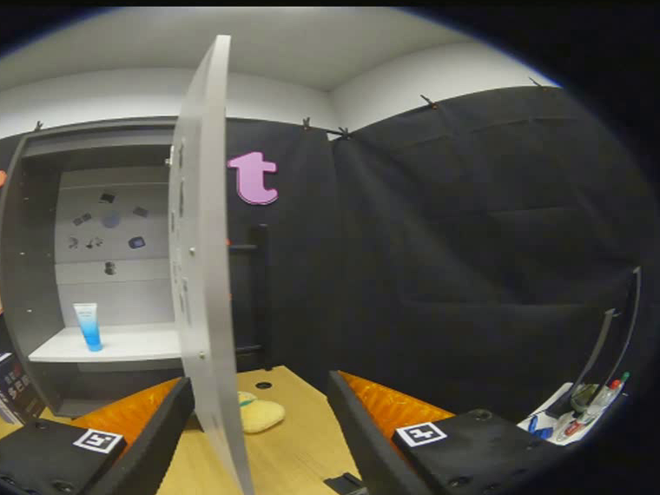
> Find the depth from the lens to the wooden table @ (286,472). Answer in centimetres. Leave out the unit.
43.0
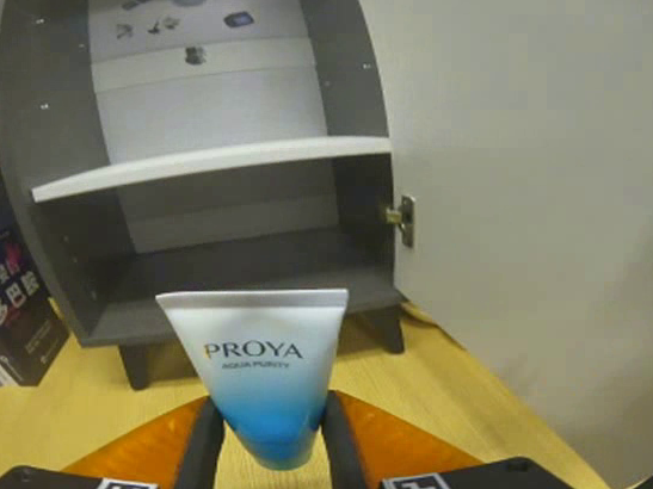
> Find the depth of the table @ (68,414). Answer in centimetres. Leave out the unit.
34.5
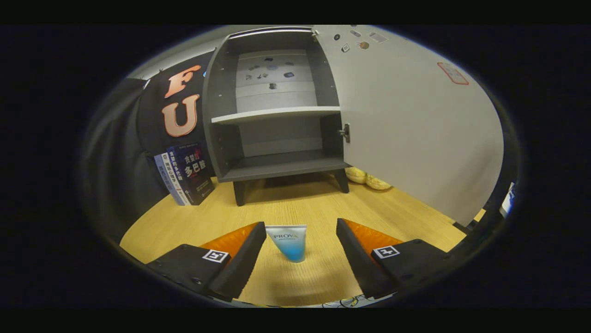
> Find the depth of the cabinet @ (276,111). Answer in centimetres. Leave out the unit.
35.3
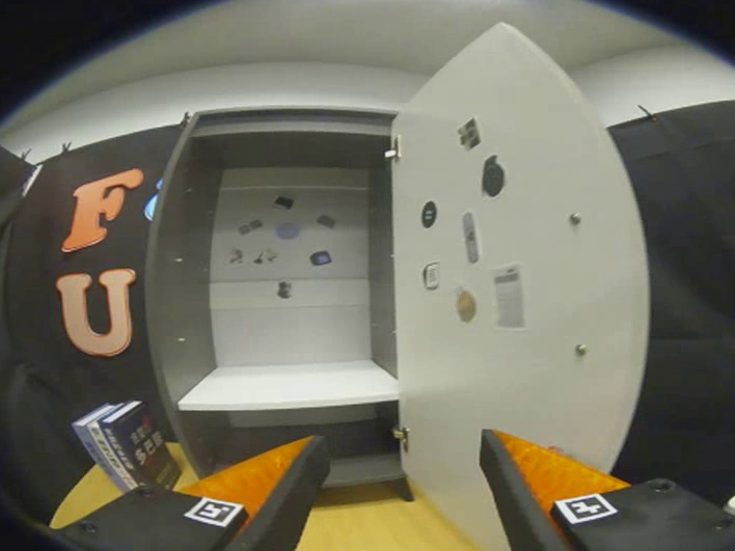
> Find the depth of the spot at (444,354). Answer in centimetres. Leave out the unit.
39.5
